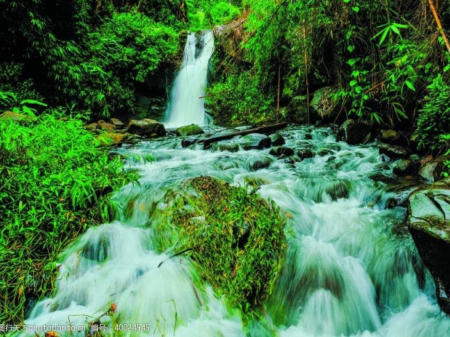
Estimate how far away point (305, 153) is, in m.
5.79
